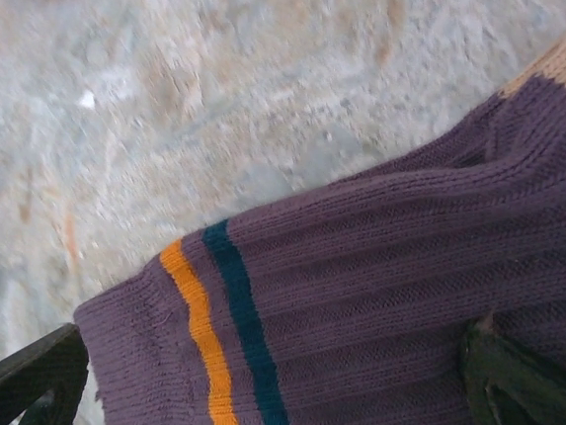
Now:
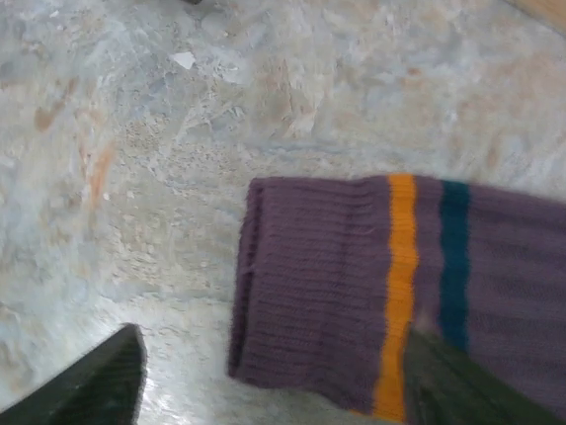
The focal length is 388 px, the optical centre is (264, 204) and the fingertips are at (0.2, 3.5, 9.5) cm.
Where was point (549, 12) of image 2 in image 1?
out of view
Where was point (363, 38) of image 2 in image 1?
out of view
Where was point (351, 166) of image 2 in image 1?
[248, 115]
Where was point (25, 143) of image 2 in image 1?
[22, 239]
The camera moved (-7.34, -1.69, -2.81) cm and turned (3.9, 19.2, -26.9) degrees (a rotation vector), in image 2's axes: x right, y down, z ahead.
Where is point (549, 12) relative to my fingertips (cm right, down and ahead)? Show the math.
Match in image 1: out of view, so can't triangulate
Depth ≈ 16.6 cm
Right of the camera ≈ 12.4 cm
Down from the camera ≈ -8.3 cm
Offset = (right, down, depth) − fingertips = (12.4, -8.3, 16.6) − (0.2, 3.5, 9.5) = (12.2, -11.8, 7.1) cm
Between the fingers? no
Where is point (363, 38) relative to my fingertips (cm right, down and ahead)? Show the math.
Match in image 1: out of view, so can't triangulate
Depth ≈ 17.8 cm
Right of the camera = (x − centre x) × depth ÷ focal length = (363 − 264) × 17.8 ÷ 388 = 4.5 cm
Down from the camera = (y − centre y) × depth ÷ focal length = (38 − 204) × 17.8 ÷ 388 = -7.6 cm
Offset = (right, down, depth) − fingertips = (4.5, -7.6, 17.8) − (0.2, 3.5, 9.5) = (4.3, -11.1, 8.3) cm
Between the fingers? no
